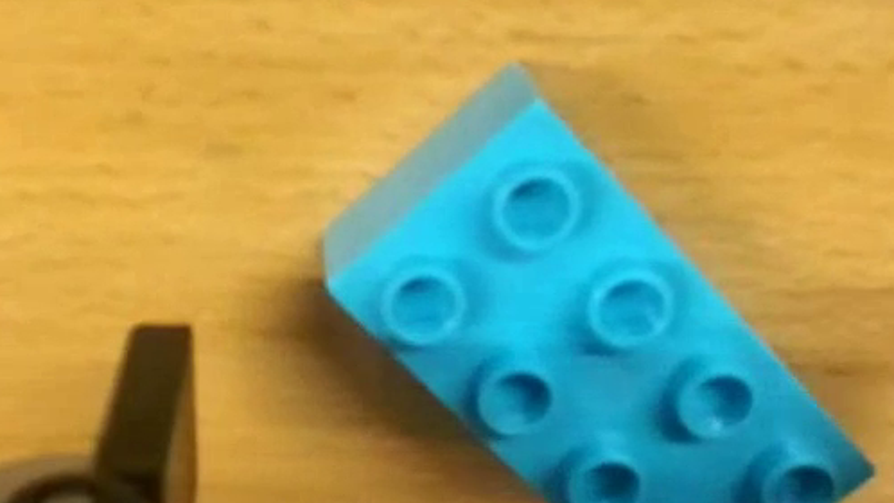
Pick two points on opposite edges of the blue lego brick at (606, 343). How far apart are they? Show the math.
Actual size: about 3.6 cm
Opposite edges: (491, 446), (694, 266)
Size in pixels = sqrt((694 - 491)^2 + (446 - 266)^2) = 271 px
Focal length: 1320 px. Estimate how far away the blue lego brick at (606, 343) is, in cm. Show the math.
Depth = focal length * actual size / size in pixels = 1320 * 3.6 / 271 = 17.5 cm
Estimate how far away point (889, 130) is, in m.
0.194
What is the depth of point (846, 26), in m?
0.189
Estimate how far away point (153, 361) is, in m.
0.144
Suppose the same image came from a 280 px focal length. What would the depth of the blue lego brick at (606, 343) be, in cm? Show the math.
Depth = focal length * actual size / size in pixels = 280 * 3.6 / 271 = 3.7 cm
